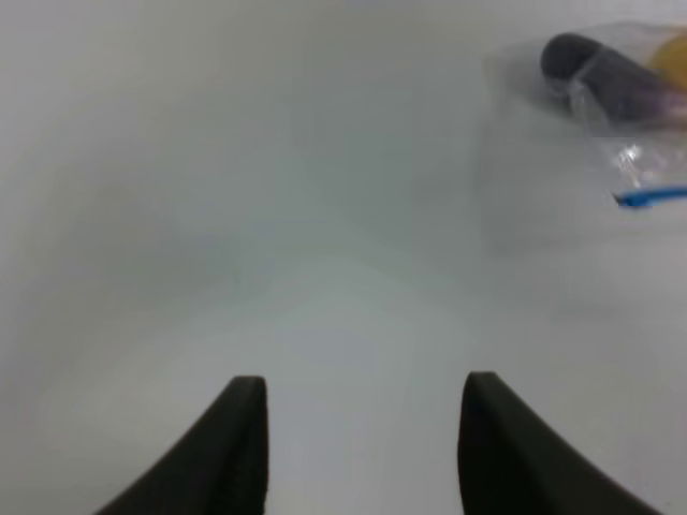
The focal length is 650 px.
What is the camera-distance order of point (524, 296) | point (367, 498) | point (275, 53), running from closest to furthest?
point (367, 498), point (524, 296), point (275, 53)

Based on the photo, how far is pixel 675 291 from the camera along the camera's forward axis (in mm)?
467

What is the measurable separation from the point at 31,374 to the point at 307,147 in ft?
0.832

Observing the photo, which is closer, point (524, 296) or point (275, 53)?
point (524, 296)

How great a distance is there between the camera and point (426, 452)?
0.380 m

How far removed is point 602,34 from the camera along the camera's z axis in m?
0.627

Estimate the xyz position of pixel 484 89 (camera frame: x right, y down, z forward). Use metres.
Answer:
(0.125, -0.144, 0.573)

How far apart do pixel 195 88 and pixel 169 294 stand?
198mm

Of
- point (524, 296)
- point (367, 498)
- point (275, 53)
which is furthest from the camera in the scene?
point (275, 53)

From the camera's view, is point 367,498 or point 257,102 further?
point 257,102

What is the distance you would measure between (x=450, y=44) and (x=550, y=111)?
11.2 centimetres

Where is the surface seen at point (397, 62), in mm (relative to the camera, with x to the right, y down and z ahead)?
(49, -169, 581)

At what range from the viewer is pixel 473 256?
46.8 cm

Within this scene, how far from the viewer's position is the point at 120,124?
1.687 ft

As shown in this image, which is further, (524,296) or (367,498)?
(524,296)

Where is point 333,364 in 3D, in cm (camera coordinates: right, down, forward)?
(-0.5, 6.9, 40.9)

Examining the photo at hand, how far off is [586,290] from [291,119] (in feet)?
0.857

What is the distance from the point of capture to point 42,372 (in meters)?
0.393

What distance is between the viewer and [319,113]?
21.15 inches

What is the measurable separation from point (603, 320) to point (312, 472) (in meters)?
0.222

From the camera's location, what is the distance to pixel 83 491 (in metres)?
0.353

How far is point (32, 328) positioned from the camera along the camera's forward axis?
1.344 ft

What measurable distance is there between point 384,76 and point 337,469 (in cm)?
34.3
